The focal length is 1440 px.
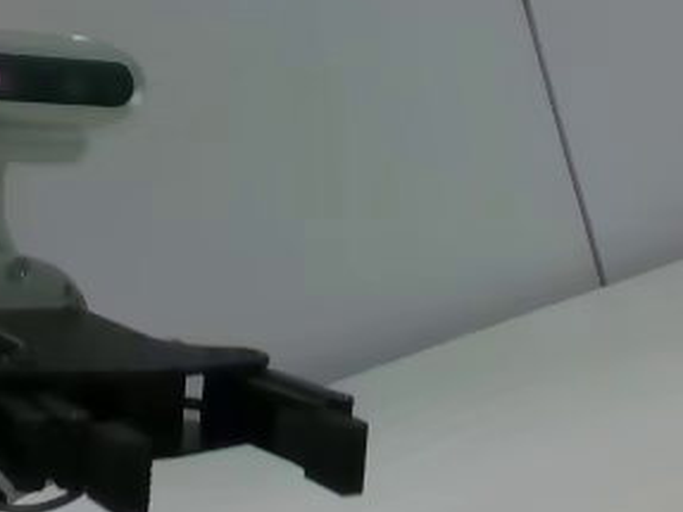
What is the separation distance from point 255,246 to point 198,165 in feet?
0.203

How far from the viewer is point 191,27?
85.1cm

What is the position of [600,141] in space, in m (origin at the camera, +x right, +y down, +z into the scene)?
(0.164, -0.073, 0.925)

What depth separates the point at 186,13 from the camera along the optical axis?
33.40 inches

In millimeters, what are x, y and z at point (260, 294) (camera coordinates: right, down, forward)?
(-50, 24, 890)

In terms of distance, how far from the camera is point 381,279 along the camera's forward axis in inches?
35.70

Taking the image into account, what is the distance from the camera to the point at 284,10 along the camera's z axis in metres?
0.863

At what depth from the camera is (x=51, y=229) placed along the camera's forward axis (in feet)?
2.794

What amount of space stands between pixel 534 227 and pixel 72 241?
0.291 meters

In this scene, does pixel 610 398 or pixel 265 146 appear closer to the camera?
pixel 610 398

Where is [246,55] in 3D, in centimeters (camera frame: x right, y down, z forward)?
(-5.7, -12.1, 86.2)

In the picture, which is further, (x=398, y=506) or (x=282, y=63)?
(x=282, y=63)

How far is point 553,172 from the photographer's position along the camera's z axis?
92.1 cm

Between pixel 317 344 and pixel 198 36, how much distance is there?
205 millimetres

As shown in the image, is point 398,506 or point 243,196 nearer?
point 398,506

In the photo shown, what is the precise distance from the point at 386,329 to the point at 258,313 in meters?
0.083

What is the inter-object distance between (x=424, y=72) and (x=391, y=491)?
12.07 inches

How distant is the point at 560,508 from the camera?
61.3 cm

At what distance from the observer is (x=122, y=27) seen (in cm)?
84.0

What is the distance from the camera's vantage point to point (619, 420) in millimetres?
692

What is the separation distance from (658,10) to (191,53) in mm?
297
